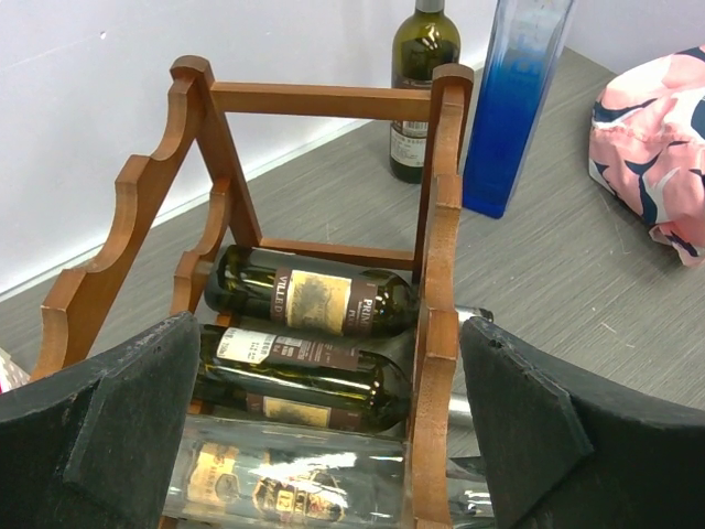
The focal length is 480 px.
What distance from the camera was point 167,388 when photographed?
0.120m

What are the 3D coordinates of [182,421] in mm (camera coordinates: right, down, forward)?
(-48, 44, 132)

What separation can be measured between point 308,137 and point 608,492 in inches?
26.84

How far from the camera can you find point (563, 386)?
0.089m

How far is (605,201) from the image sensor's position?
61.8 cm

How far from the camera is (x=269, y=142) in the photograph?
68.0 cm

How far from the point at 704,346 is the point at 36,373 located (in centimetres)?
58.8

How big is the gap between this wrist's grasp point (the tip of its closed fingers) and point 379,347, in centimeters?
35.0

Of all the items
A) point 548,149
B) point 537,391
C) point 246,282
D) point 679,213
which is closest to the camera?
point 537,391

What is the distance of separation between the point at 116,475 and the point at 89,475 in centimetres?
1.1

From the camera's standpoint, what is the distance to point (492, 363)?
12.0cm

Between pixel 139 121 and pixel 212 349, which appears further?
pixel 139 121

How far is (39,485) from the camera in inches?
2.68

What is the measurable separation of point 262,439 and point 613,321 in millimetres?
390

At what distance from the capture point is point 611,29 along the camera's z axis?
30.56 inches

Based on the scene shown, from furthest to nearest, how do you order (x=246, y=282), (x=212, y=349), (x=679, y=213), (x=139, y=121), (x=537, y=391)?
(x=139, y=121) > (x=679, y=213) > (x=246, y=282) > (x=212, y=349) > (x=537, y=391)

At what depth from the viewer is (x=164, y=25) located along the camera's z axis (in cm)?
49.9

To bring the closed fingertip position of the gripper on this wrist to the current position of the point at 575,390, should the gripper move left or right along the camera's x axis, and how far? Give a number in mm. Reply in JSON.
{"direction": "right", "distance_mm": 48}

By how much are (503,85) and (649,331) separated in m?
0.299

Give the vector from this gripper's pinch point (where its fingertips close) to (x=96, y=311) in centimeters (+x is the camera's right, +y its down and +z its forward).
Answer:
(-14.3, 0.9, 12.5)

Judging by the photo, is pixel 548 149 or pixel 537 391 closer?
pixel 537 391

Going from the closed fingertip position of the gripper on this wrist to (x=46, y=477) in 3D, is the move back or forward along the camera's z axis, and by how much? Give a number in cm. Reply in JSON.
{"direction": "back", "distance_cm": 7.9}

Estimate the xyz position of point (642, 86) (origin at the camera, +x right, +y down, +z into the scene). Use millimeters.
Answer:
(379, -232, 631)

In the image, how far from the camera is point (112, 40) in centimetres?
47.9

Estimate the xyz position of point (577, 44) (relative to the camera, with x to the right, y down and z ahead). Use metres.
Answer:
(0.391, -0.381, 0.836)

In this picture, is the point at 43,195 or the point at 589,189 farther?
the point at 589,189

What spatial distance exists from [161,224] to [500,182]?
0.435m
